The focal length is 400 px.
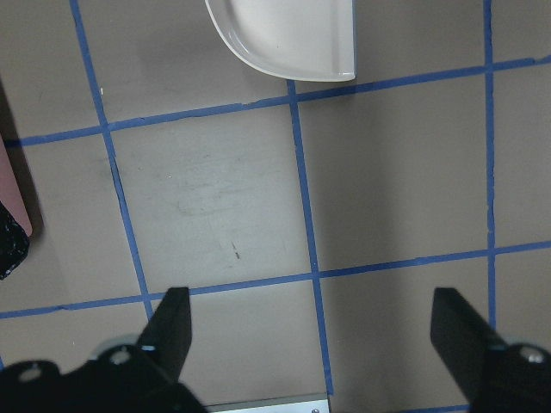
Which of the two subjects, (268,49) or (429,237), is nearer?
(268,49)

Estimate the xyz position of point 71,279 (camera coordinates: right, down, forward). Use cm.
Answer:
(-28.3, 10.0, 54.2)

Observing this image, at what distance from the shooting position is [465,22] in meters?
0.486

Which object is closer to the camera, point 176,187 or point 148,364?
point 148,364

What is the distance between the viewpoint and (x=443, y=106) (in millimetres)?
501

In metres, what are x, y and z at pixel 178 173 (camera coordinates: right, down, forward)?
(-0.131, -0.042, 0.519)

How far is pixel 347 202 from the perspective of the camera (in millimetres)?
520

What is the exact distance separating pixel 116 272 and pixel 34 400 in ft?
1.595

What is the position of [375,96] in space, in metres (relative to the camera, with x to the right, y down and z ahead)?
(0.121, -0.137, 0.500)

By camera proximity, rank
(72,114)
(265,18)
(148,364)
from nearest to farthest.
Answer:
1. (148,364)
2. (265,18)
3. (72,114)

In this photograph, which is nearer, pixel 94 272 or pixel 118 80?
pixel 118 80

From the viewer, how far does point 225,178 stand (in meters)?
0.518

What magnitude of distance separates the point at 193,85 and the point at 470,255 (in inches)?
16.67

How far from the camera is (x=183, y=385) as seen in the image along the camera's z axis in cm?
9.0

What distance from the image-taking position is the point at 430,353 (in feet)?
1.802

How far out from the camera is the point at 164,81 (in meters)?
0.502

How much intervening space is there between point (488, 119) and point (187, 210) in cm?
40.3

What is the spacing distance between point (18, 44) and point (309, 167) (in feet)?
1.304

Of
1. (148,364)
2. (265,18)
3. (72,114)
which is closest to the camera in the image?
(148,364)

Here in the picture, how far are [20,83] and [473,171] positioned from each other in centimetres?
59.0

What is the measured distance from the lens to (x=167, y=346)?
0.113 m

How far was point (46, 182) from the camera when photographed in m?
0.523

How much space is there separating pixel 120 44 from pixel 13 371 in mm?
487
